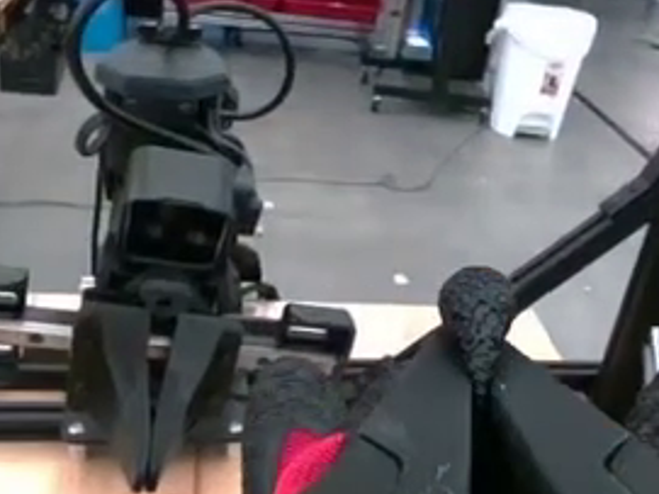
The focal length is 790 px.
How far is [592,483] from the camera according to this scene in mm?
64

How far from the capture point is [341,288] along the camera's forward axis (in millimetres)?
2449

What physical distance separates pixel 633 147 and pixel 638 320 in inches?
149.13

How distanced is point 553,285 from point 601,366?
0.131 meters

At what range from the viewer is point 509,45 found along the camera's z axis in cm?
381.1

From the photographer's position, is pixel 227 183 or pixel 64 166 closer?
pixel 227 183

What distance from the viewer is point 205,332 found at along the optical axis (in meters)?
0.347

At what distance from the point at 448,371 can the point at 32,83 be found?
6.664 feet

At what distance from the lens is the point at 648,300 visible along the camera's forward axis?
0.579 m

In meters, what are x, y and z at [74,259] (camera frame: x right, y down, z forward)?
(-0.747, 0.036, 2.402)

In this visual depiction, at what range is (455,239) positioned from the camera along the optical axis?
2859mm

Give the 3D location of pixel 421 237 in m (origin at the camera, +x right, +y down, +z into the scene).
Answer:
(0.339, -0.035, 2.825)

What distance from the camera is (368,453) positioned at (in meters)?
0.072

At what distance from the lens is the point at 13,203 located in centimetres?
266.4

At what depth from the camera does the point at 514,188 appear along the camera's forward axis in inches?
132.64

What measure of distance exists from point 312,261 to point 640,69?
3.535m

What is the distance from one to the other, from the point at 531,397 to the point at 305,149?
132.36 inches

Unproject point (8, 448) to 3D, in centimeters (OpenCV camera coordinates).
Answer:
(-21.7, 13.8, 55.6)

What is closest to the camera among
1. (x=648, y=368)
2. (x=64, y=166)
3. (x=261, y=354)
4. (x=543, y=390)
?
(x=543, y=390)

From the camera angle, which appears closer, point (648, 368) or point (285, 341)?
point (285, 341)

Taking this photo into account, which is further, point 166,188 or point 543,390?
point 166,188

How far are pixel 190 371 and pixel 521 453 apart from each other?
10.89 inches

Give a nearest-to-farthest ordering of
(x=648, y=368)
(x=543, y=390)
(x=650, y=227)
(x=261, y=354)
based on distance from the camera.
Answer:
(x=543, y=390), (x=261, y=354), (x=650, y=227), (x=648, y=368)
